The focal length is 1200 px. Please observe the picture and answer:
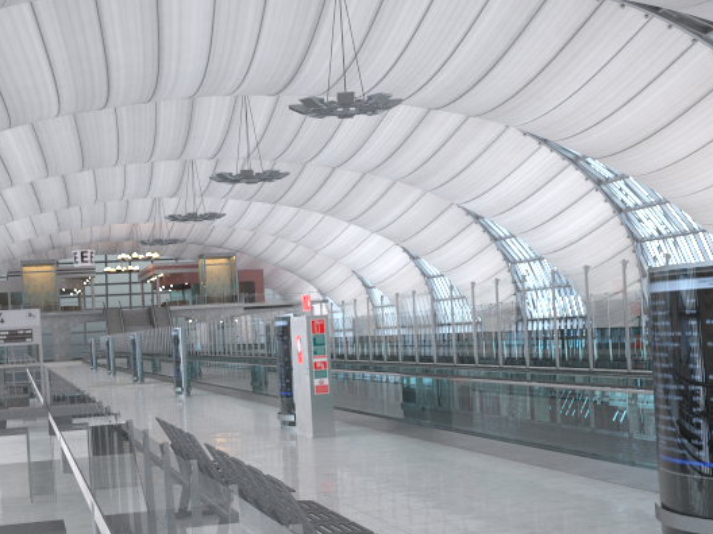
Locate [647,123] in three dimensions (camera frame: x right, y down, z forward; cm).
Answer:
(1250, -615, 5178)

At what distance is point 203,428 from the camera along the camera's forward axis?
68.2 ft

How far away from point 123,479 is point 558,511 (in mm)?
3548

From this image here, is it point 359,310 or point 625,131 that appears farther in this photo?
point 625,131

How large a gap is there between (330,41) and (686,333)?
40355mm

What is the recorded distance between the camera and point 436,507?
10221 millimetres

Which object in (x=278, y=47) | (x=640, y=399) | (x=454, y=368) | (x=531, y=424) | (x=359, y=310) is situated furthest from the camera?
(x=278, y=47)

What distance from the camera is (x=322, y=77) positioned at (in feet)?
164

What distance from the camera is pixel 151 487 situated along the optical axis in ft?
21.4

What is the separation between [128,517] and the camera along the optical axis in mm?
8099

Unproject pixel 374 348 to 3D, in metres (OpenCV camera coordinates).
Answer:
(0.37, 1.65, 24.02)

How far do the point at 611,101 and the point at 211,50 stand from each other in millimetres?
17047

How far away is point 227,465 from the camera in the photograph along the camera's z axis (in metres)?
7.21

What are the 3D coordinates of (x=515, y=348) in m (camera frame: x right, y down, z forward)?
(2.29, 1.18, 17.25)

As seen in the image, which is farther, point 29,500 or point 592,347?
point 29,500

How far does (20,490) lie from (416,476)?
46111 millimetres

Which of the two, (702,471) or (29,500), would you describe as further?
(29,500)

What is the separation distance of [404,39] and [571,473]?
3705cm

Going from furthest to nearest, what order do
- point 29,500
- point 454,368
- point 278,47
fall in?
point 29,500, point 278,47, point 454,368

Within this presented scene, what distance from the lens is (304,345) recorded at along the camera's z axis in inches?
700

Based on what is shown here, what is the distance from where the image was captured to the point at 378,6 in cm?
4527

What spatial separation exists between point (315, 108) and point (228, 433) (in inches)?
936

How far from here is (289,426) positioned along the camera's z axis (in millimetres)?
19250
